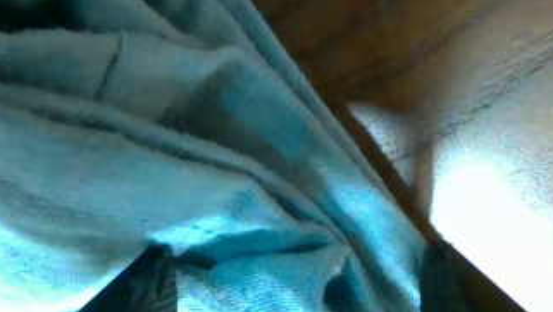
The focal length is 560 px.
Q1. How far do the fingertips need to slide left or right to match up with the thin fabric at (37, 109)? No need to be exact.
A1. 33 mm left.

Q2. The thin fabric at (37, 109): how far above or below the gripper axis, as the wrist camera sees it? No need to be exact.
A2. 38 mm up.

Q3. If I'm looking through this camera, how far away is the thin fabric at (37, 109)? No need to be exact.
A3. 72 mm.

